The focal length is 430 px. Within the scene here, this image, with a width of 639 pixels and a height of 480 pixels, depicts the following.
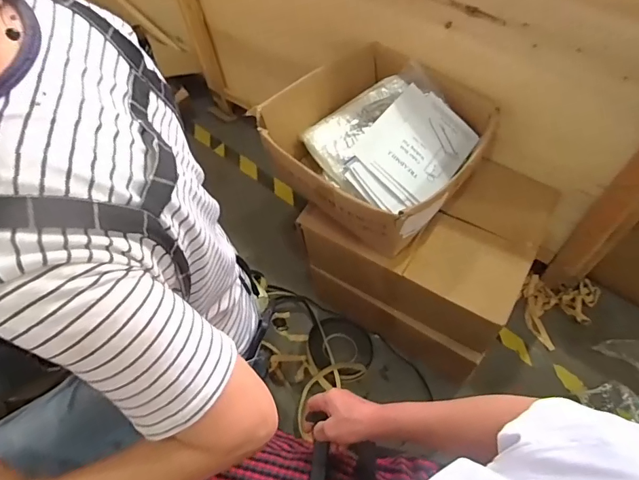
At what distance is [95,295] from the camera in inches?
11.84

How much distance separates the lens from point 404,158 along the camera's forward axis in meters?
0.800

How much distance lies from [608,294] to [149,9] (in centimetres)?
181.2

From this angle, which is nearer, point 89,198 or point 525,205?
point 89,198

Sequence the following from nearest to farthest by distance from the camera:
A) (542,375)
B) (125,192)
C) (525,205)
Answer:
(125,192), (525,205), (542,375)

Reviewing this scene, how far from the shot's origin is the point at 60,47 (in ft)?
1.126

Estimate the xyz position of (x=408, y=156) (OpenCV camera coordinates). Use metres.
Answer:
(0.172, -0.159, 0.802)

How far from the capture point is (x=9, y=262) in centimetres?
28.0

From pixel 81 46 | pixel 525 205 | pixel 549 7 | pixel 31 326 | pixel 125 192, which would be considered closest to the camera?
pixel 31 326

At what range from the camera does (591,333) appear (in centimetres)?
102.7

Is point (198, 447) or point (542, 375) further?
point (542, 375)

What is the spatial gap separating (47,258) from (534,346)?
1.067 metres

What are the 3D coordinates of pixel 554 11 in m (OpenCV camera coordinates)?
(0.376, -0.365, 0.649)

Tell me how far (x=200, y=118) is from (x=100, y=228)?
1.431 metres

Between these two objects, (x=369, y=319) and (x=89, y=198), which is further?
(x=369, y=319)

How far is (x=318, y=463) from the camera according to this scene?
1.811 ft

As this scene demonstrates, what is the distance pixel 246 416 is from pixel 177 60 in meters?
1.455

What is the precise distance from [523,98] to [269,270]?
768 mm

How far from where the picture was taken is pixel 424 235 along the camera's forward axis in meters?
0.855

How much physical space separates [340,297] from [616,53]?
2.620ft

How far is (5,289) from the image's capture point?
28.2cm

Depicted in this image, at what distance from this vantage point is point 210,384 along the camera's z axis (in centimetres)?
36.9

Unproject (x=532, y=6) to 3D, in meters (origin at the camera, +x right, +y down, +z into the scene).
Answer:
(0.348, -0.380, 0.666)
